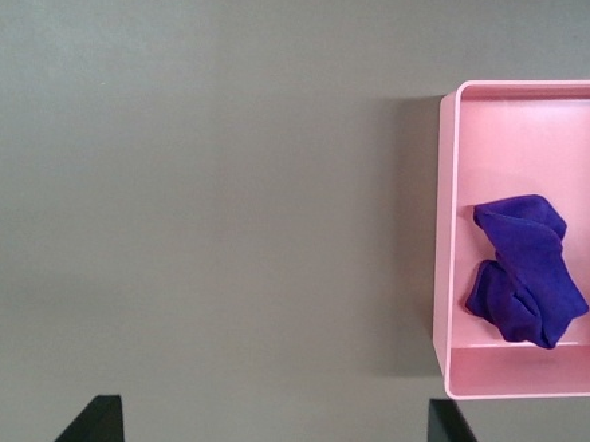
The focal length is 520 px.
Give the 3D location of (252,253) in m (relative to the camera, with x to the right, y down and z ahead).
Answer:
(-0.048, 0.038, 0.604)

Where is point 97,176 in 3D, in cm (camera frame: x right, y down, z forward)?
(-22.2, -5.1, 59.3)

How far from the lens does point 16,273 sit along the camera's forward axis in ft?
2.033

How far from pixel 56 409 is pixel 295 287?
0.339 m

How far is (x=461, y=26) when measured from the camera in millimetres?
545

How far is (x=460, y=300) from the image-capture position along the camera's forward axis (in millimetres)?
607

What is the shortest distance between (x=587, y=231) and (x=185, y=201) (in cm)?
46.4

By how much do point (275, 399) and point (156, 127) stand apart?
1.163 ft

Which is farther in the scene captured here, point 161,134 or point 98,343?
point 98,343

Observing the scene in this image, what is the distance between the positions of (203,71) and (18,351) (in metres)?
0.406

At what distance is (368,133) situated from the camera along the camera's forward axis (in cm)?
57.2

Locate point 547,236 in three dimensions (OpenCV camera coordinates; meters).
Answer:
(0.270, 0.016, 0.542)

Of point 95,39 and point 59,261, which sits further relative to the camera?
point 59,261

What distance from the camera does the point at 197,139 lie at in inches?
22.83

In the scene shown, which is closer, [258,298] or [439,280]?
[439,280]

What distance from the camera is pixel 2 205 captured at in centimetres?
60.4

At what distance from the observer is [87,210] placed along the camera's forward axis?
0.601 m

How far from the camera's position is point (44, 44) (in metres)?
0.566

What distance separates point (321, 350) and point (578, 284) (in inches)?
12.43

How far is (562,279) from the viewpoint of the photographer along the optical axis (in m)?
0.533

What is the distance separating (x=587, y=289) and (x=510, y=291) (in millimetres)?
117
